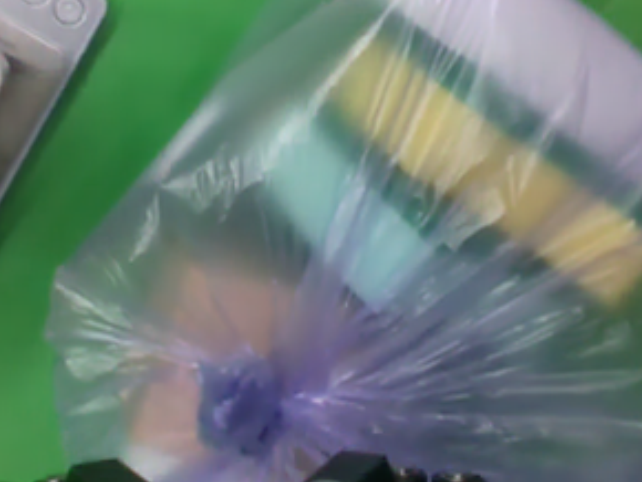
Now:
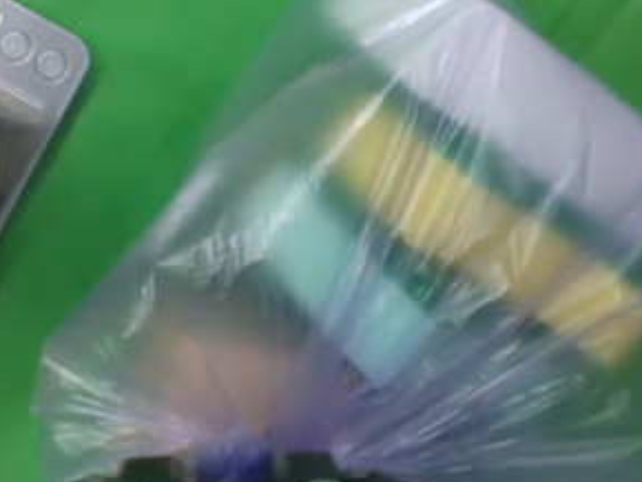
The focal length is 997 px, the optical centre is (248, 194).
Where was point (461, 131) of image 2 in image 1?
[459, 61]
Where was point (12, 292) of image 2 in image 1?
[29, 233]
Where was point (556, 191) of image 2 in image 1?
[553, 121]
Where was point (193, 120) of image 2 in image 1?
[207, 69]
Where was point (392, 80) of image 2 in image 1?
[389, 8]
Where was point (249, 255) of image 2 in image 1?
[248, 177]
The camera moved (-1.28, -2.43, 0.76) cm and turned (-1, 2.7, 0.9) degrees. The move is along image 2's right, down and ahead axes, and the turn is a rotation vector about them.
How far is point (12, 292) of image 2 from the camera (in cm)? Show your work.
In image 1: (29, 233)
Lens distortion: small
Without the rotation = (29, 233) rotated by (1, -2.7, -0.9) degrees = (-20, 220)
Parallax in y = 220 − 292 = -72 px
Pixels from centre = 220 − 194 = 26 px
Depth = (focal length × move down − pixels from centre × move ahead) / parallax = (997 × (-2.43) − 26 × 0.76) / (-72) = (-2422.71 − 19.76) / (-72) = -2442.47 / (-72) = 33.9 cm
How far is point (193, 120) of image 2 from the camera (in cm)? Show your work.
In image 1: (207, 69)
Lens distortion: small
Without the rotation = (207, 69) rotated by (1, -2.7, -0.9) degrees = (158, 52)
Parallax in y = 52 − 120 = -68 px
Pixels from centre = 52 − 194 = -142 px
Depth = (focal length × move down − pixels from centre × move ahead) / parallax = (997 × (-2.43) − (-142) × 0.76) / (-68) = (-2422.71 − (-107.92)) / (-68) = -2314.79 / (-68) = 34.0 cm
